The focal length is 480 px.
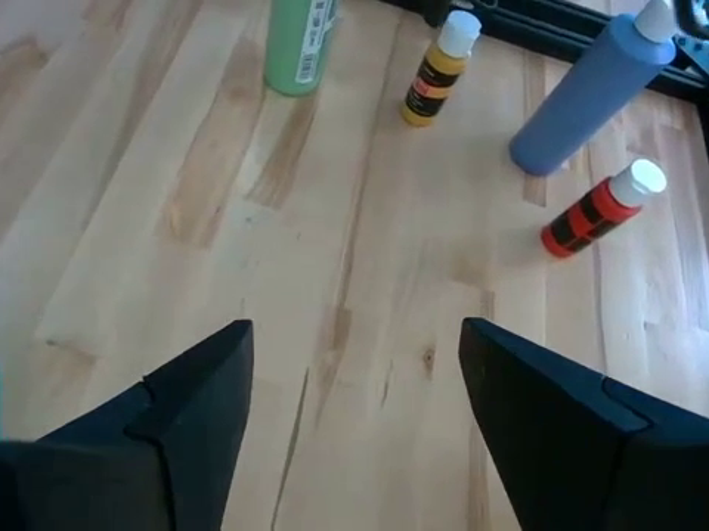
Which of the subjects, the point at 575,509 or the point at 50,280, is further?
the point at 50,280

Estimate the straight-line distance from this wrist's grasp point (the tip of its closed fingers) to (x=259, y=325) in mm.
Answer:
230

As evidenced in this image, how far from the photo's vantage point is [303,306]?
34.2cm

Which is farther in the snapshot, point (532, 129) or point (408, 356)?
point (532, 129)

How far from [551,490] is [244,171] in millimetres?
341

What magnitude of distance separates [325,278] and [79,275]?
0.556 feet

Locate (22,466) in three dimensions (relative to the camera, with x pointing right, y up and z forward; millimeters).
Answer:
(-25, -15, 34)

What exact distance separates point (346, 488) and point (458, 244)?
20.5cm

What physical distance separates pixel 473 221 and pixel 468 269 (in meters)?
0.045

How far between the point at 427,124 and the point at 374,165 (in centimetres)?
7.4

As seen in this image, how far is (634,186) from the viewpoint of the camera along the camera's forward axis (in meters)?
0.338

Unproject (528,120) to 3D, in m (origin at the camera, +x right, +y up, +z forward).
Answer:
(0.155, 0.130, 0.439)

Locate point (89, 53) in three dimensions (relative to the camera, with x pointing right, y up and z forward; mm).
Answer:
(-223, 179, 387)

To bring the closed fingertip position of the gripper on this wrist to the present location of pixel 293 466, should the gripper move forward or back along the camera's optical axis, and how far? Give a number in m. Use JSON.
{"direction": "forward", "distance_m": 0.187}

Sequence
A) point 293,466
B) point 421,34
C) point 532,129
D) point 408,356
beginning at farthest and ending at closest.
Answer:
point 421,34 > point 532,129 > point 408,356 > point 293,466

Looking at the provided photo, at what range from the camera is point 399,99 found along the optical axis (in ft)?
1.475

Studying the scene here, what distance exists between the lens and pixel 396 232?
387mm

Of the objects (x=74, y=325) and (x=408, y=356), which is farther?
(x=408, y=356)

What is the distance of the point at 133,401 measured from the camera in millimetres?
66

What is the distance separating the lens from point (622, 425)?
0.207ft

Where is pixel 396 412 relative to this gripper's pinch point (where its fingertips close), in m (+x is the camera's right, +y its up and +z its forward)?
(0.025, -0.081, 0.218)

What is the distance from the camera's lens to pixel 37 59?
1.219 ft

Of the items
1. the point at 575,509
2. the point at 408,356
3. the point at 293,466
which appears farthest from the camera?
the point at 408,356

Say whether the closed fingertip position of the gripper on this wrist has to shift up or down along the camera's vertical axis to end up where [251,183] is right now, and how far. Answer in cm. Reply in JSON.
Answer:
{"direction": "up", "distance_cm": 8.2}

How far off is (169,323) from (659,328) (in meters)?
0.387

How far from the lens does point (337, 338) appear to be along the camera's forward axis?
1.110 feet

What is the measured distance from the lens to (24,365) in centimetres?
28.0
